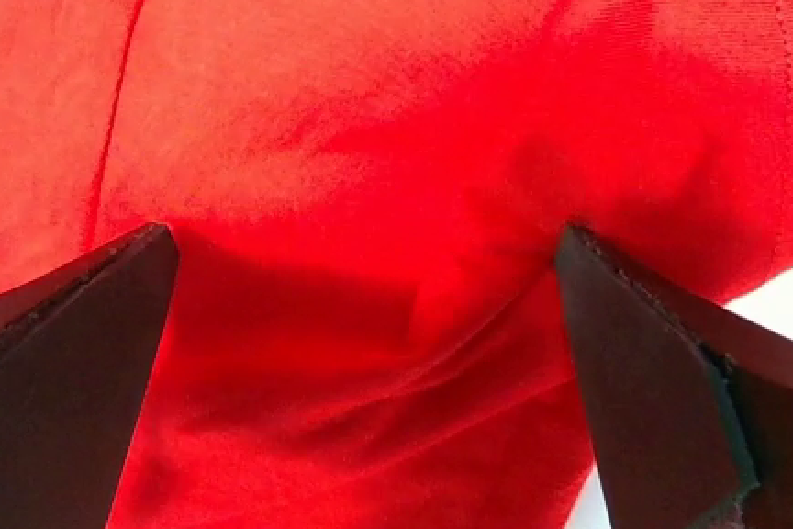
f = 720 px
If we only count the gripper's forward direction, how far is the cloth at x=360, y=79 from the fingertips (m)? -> 0.018
